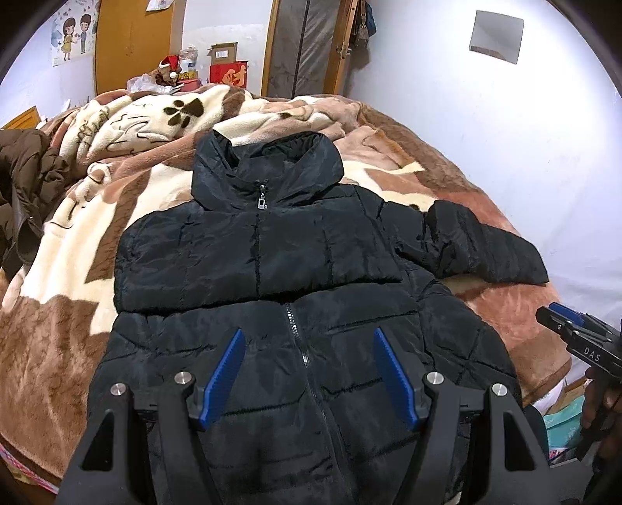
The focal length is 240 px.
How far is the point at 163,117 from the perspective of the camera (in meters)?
0.490

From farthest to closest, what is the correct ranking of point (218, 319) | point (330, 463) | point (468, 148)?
1. point (468, 148)
2. point (218, 319)
3. point (330, 463)

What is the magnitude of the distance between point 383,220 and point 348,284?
0.166 metres

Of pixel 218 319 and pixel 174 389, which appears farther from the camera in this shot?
pixel 218 319

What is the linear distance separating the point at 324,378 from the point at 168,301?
19.7 centimetres

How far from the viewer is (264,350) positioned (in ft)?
0.772

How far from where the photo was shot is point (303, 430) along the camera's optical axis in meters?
0.177

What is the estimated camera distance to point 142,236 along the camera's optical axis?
280mm

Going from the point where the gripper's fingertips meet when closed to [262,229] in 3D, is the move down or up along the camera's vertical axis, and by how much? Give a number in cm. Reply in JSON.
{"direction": "up", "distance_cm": 8.6}

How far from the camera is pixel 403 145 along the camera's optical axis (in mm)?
683

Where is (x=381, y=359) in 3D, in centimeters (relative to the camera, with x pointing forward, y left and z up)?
(10.0, -3.4, -4.3)

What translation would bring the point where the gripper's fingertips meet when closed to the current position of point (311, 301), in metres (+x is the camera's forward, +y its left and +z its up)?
(0.158, -0.006, -0.008)

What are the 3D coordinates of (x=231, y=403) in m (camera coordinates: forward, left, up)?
(0.186, 0.070, -0.125)

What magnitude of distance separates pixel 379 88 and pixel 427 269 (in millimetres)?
2215

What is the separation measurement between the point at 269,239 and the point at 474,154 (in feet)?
4.735

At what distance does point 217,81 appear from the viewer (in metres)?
1.804

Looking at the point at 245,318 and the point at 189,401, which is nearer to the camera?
the point at 189,401

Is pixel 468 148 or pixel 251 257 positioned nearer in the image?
pixel 251 257

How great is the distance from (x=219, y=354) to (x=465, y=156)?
5.328 feet

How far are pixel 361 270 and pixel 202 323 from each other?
210mm

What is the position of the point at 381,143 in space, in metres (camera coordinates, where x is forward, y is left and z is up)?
(0.702, -0.251, 0.413)

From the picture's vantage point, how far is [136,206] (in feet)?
1.299

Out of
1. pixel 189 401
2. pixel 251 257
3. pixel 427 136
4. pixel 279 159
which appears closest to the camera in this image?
pixel 189 401

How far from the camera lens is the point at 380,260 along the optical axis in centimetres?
33.3

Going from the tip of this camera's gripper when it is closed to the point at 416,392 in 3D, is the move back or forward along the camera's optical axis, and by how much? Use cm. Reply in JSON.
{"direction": "back", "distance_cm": 6.4}

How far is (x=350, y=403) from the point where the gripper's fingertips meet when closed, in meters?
0.125

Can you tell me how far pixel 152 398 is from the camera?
2.47 inches
